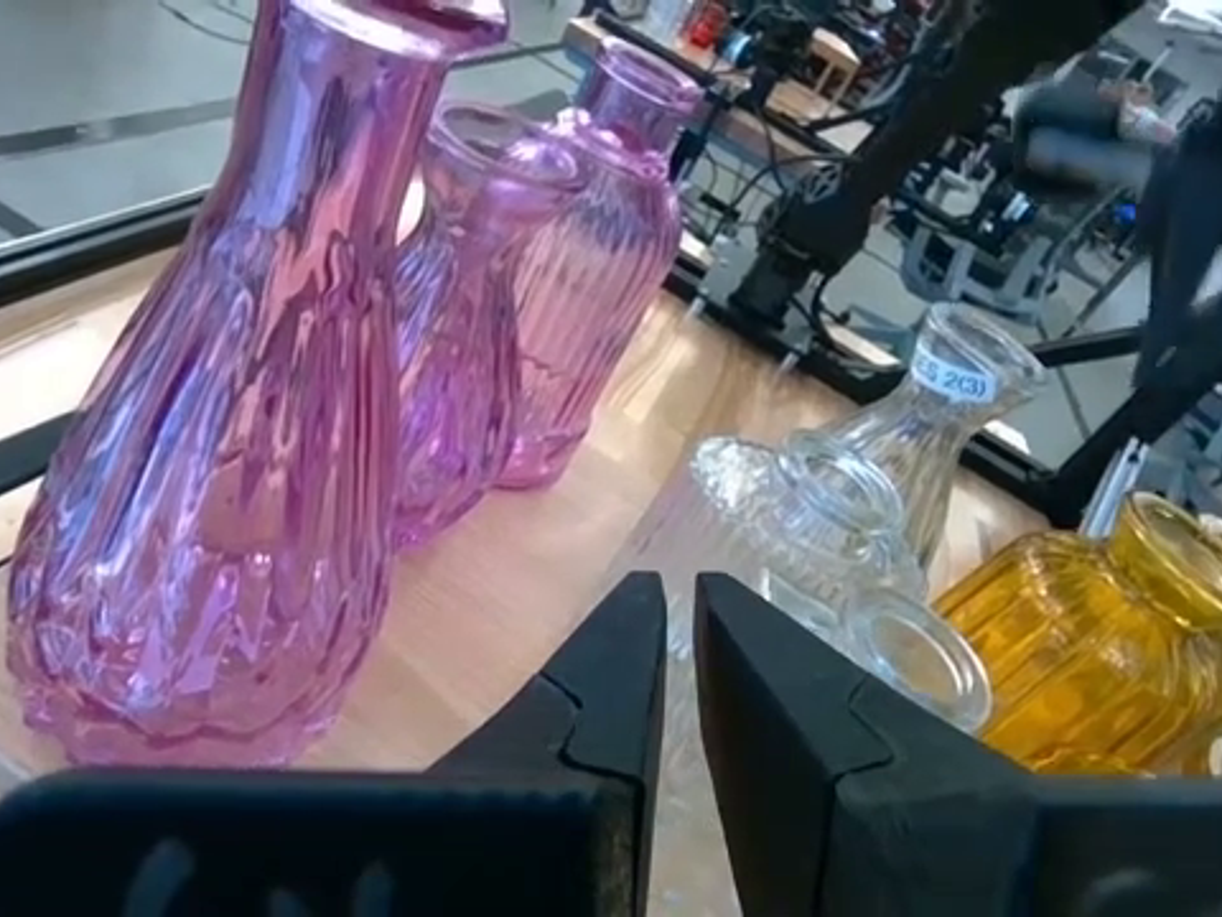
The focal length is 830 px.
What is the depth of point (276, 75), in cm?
10.3
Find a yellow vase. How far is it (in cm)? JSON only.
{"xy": [1111, 627], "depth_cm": 18.8}
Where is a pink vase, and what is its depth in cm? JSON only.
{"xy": [596, 258], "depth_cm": 22.5}
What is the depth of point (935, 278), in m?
2.996
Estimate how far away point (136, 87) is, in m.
2.481
